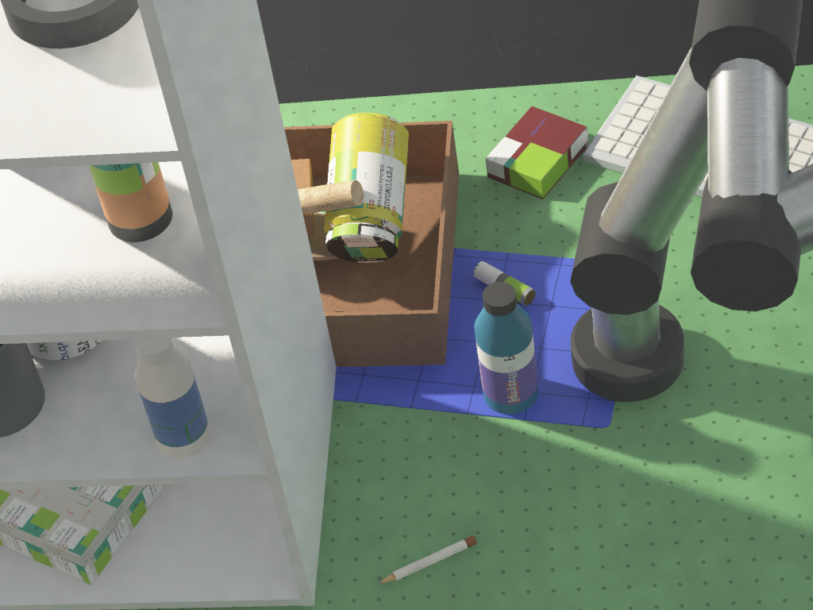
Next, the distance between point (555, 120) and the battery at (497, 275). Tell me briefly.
approx 0.7 ft

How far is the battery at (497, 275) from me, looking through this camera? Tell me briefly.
6.6 ft, roughly.

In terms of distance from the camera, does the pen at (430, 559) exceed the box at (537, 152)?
No.

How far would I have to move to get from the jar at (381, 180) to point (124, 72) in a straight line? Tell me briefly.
They're about 1.8 ft apart.

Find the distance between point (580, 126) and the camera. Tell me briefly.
Close to 6.9 ft.

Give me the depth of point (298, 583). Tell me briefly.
The depth is 5.8 ft.

